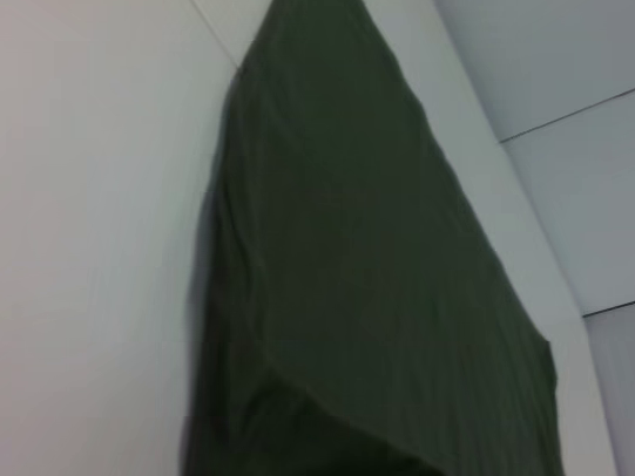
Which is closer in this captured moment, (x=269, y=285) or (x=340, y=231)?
(x=269, y=285)

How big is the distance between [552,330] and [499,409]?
0.386m

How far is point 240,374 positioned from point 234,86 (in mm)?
146

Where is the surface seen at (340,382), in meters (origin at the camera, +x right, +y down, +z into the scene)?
(0.011, 0.065, 0.319)

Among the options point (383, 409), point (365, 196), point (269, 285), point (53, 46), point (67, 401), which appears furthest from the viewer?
point (365, 196)

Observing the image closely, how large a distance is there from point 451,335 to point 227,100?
0.258 m

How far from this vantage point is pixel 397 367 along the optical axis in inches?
15.23

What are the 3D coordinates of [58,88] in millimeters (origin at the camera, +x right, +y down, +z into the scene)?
(-79, -45, 218)

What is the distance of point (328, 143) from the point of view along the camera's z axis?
1.326 ft

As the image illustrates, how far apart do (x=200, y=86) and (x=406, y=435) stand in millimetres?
202

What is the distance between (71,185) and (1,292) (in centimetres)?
4.5

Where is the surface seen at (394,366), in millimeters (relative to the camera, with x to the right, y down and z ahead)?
(42, 70, 386)

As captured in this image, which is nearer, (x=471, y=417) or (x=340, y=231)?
(x=340, y=231)

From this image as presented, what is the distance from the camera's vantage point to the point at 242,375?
244 millimetres

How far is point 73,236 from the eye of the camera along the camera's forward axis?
202 millimetres

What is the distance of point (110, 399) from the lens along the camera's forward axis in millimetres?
193

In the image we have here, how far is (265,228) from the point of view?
30.2 centimetres

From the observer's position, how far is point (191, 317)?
23.8cm

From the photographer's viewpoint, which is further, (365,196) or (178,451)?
(365,196)

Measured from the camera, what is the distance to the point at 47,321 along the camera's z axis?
183 millimetres

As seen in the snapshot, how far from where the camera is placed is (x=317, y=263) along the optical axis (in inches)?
13.36

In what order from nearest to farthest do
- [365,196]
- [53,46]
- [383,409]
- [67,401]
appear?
[67,401]
[53,46]
[383,409]
[365,196]

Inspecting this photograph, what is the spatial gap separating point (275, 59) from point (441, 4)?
0.607 meters
